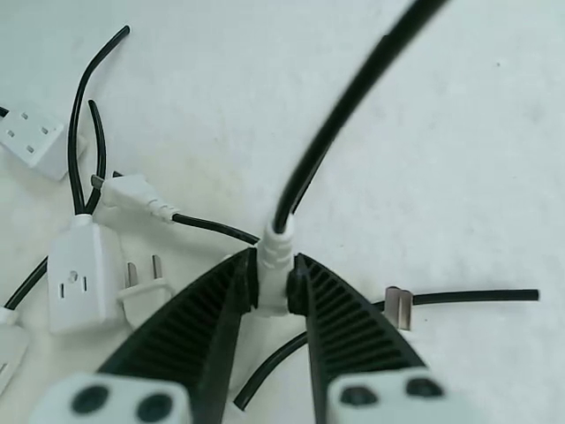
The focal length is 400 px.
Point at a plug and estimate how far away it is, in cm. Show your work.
Position in the image: (85, 262)
Endpoints: (83, 214), (88, 328)
Span in the image = √((88 - 83)² + (328 - 214)²) = 114 px
Physical span ≈ 5.5 cm
Depth = focal length × physical span / span in the image = 400 × 5.5 / 114 = 19.3 cm
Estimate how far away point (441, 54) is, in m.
0.200
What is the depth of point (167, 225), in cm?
20.1
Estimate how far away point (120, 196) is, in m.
0.198
